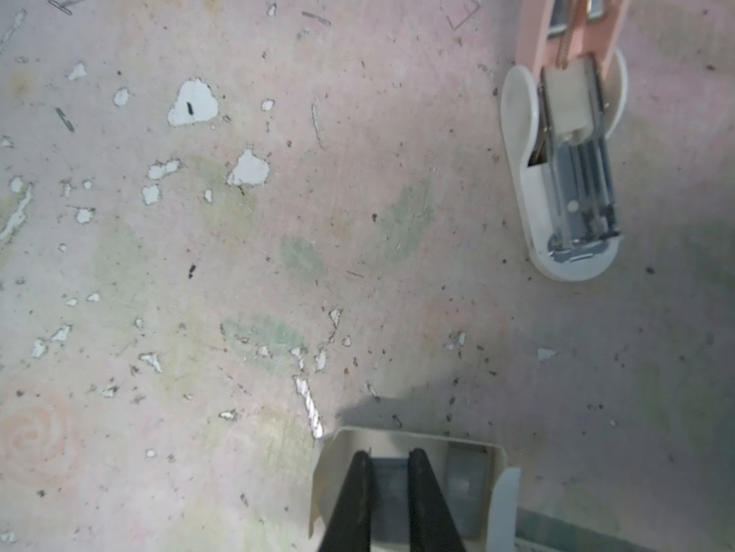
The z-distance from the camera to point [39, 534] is 129 millimetres.
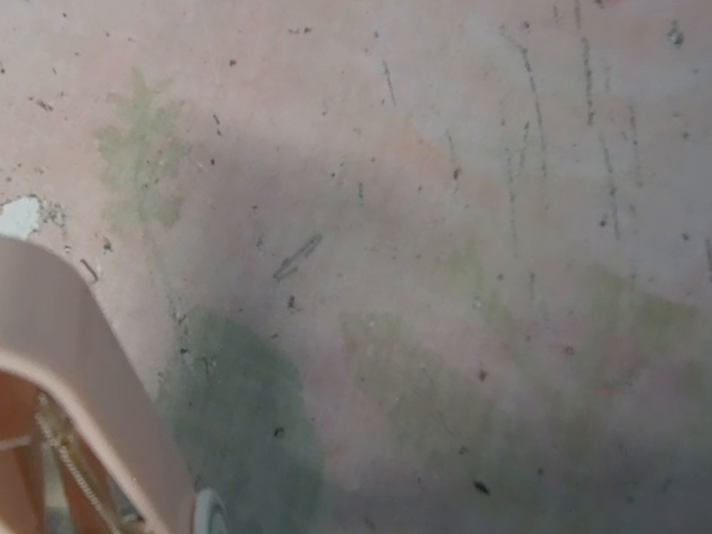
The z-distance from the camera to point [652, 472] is 125 millimetres.
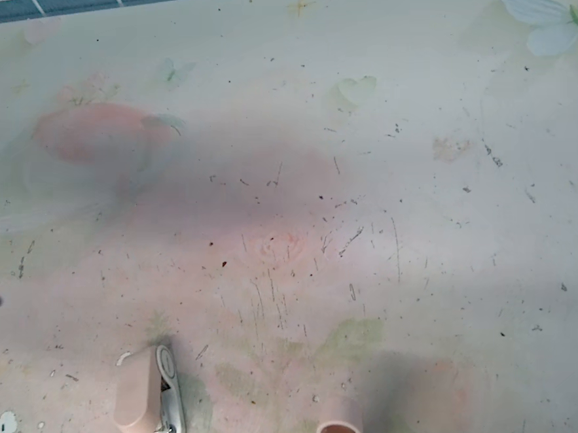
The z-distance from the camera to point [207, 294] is 332 millimetres.
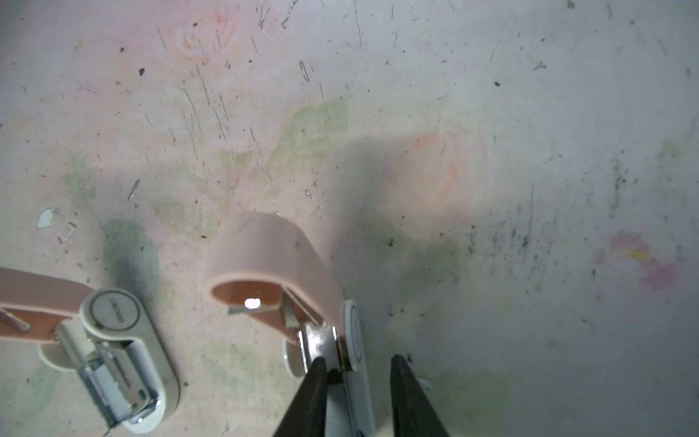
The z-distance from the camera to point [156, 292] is 132 millimetres.
